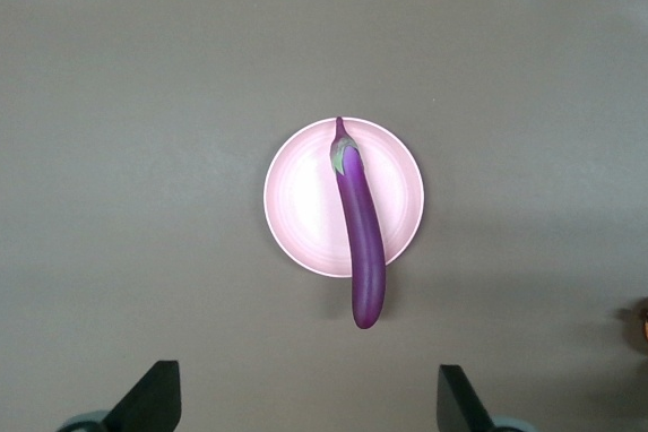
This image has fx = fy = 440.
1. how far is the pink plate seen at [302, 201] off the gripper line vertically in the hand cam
56mm up.
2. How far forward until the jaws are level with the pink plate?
Still 404mm.
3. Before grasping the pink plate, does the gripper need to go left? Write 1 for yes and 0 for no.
1
